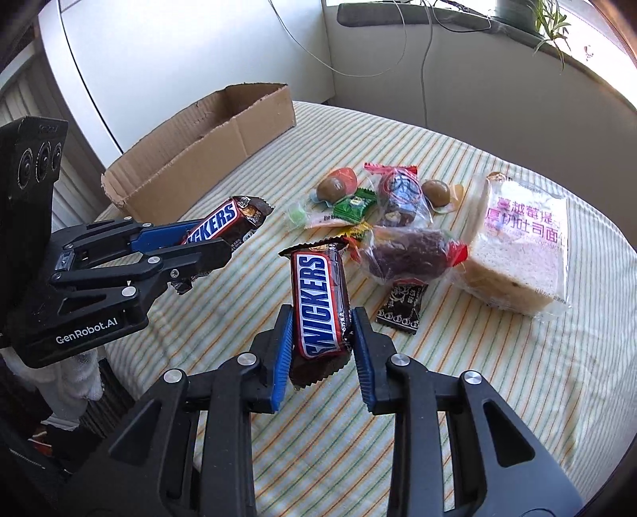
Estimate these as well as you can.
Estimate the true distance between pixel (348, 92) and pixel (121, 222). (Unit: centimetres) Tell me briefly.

In the real scene, pixel (348, 92) and pixel (121, 222) are separated by 71.9 centimetres, point to point.

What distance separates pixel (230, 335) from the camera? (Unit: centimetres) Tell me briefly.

Seen from the camera, pixel (230, 335) lies at a depth of 15.7 centimetres.

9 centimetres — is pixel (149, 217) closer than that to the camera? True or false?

False

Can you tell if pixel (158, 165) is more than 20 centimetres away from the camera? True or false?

True

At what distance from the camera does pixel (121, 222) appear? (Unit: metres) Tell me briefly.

Pixel (121, 222) lies at roughly 0.137 metres from the camera.

